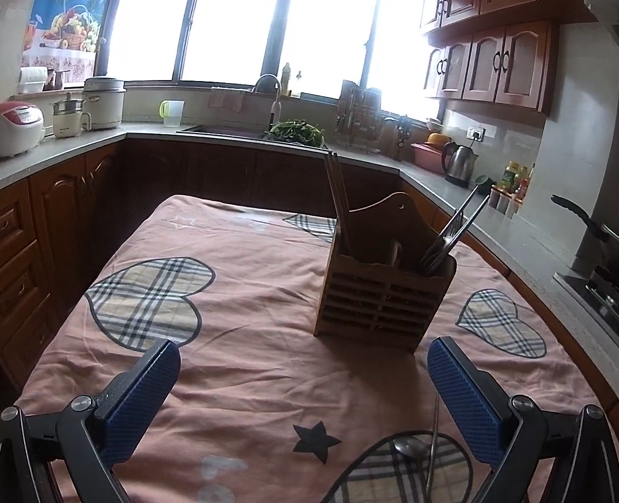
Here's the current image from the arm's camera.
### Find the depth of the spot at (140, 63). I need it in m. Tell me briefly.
The distance from the camera to the spot at (140, 63) is 1.68 metres.

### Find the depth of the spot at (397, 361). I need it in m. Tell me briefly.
The distance from the camera to the spot at (397, 361) is 0.35 metres.

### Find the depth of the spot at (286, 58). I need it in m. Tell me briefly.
The distance from the camera to the spot at (286, 58) is 1.81 metres.

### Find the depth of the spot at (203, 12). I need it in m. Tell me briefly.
The distance from the camera to the spot at (203, 12) is 1.57 metres.

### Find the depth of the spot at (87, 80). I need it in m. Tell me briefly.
The distance from the camera to the spot at (87, 80) is 1.12 metres.

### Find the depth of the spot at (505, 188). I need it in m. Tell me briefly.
The distance from the camera to the spot at (505, 188) is 1.23 metres.

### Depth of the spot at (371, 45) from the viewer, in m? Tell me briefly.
The spot at (371, 45) sits 1.77 metres from the camera.

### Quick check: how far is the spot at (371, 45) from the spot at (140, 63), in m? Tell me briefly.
Straight-line distance, the spot at (371, 45) to the spot at (140, 63): 1.71 metres.

